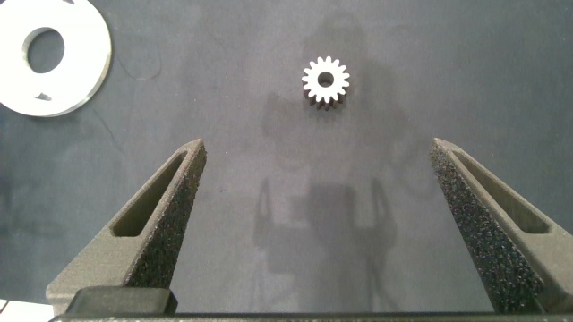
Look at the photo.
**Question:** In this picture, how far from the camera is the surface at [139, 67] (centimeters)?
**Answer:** 29.7

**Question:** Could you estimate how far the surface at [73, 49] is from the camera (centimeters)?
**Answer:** 29.4

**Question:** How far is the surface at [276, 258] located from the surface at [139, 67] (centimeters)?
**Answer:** 23.7

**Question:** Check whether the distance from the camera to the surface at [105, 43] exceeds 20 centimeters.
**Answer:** yes

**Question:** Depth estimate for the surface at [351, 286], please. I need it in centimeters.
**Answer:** 26.6

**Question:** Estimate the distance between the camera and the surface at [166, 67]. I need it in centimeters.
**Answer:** 29.5

